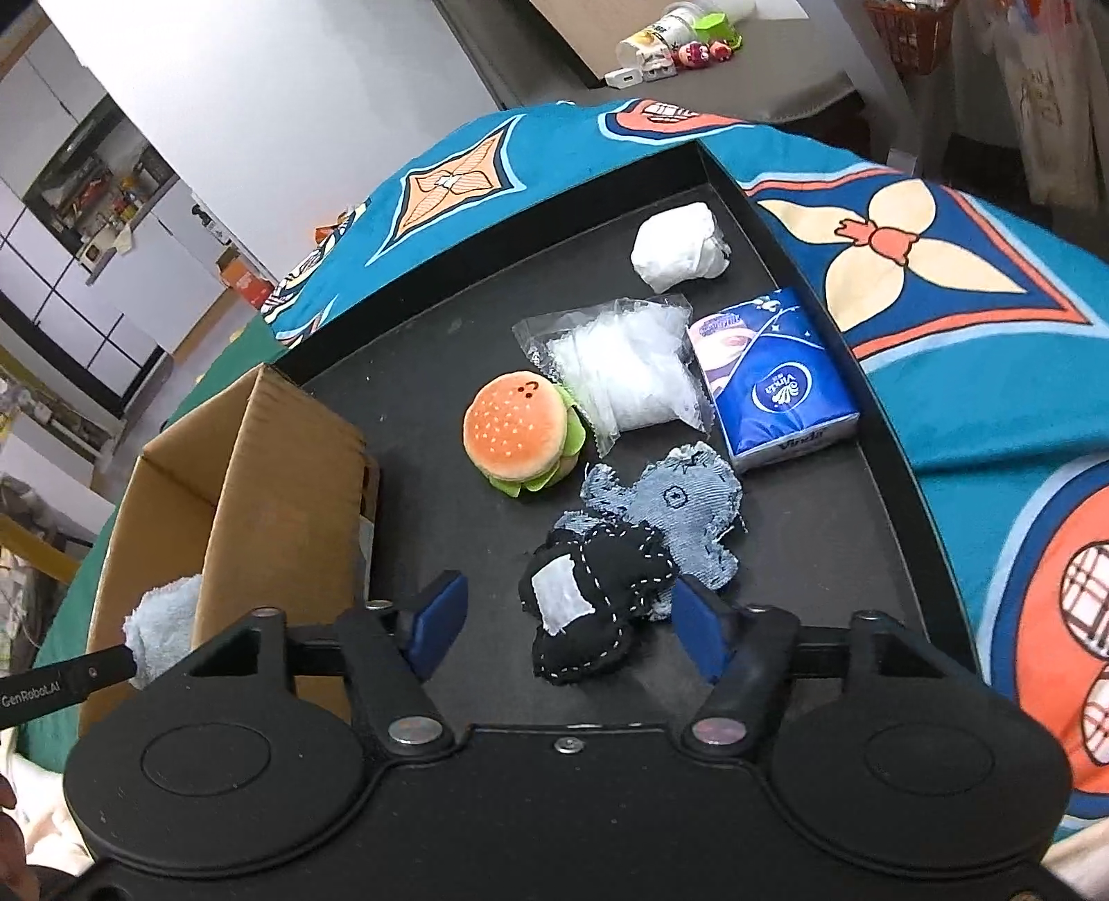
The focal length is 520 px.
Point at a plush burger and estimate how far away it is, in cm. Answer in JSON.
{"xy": [521, 427], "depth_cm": 20.7}
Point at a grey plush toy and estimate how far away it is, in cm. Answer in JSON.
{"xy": [687, 495], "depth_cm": 17.4}
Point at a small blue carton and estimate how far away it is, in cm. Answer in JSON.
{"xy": [783, 402], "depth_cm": 17.2}
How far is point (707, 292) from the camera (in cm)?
23.6
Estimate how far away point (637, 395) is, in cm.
19.7
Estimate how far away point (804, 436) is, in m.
0.17
